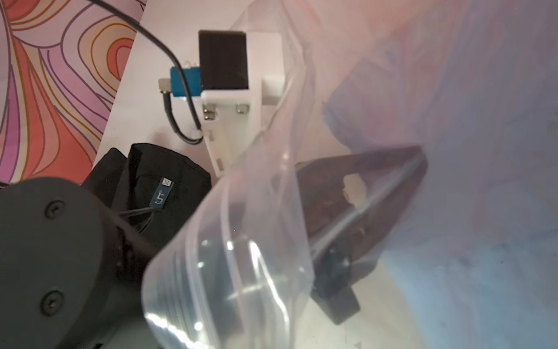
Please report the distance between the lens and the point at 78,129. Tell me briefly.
Its depth is about 0.662 metres.

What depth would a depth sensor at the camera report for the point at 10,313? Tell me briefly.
Somewhere near 0.078 metres.

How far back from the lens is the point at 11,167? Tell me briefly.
Estimated at 0.576 metres.

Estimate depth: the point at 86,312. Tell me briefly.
Its depth is about 0.079 metres.

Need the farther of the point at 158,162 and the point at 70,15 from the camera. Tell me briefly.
Looks like the point at 70,15.

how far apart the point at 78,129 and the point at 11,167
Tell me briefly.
Somewhere around 0.146 metres.

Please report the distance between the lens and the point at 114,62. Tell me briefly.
The camera is 0.706 metres from the point at 114,62.

